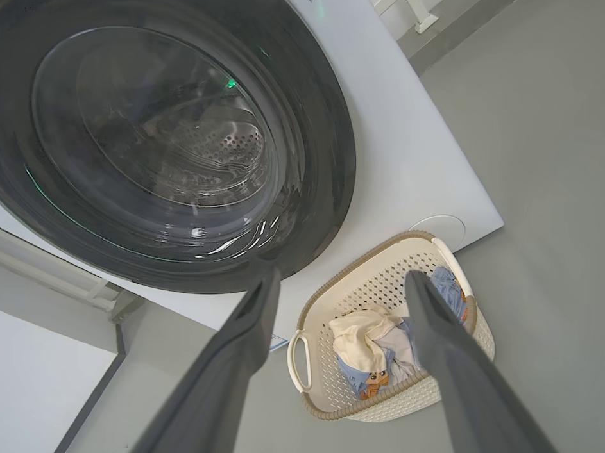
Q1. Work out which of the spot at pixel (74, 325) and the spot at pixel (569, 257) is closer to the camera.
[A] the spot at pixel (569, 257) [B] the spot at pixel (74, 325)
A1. A

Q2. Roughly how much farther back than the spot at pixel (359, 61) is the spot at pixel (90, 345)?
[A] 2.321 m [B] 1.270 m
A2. B

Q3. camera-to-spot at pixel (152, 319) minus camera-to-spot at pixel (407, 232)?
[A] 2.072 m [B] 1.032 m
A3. B

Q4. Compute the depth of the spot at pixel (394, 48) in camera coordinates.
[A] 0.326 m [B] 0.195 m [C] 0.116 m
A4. A

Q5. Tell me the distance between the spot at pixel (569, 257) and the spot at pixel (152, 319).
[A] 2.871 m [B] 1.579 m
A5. B

